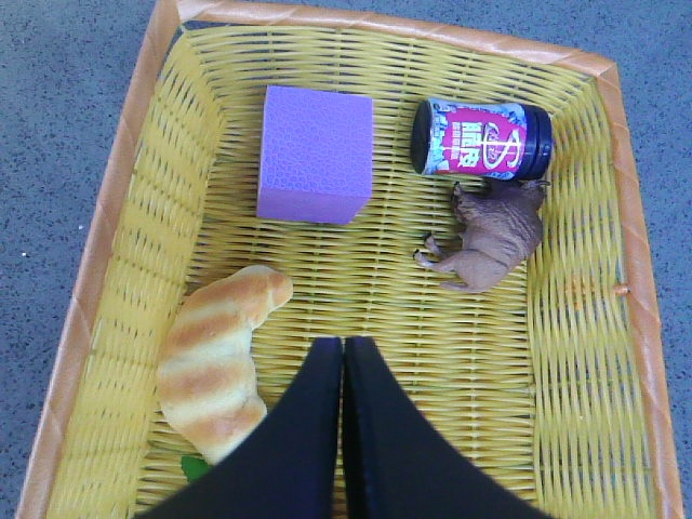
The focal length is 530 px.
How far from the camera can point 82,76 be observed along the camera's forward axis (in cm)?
35.3

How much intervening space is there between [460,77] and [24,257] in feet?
0.941

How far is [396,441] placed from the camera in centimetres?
7.2

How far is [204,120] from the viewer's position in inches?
13.11

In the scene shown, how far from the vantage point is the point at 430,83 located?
0.343 meters

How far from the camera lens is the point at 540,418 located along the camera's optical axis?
12.36 inches

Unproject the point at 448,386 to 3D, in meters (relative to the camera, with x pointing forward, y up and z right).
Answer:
(0.319, -0.083, 0.063)

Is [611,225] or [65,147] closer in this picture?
[611,225]

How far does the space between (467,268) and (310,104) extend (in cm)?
13.4

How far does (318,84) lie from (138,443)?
0.760 ft

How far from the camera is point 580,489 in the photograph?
0.935ft

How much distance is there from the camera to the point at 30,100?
34.2cm

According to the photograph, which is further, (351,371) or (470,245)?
(470,245)

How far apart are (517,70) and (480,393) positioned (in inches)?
7.96

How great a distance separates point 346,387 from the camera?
9.1cm

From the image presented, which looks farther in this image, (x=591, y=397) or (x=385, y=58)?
(x=385, y=58)

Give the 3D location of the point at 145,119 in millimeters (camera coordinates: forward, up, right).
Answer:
(283, 67, -104)

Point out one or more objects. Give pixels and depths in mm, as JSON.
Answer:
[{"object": "yellow basket", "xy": [119, 249], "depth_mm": 261}]
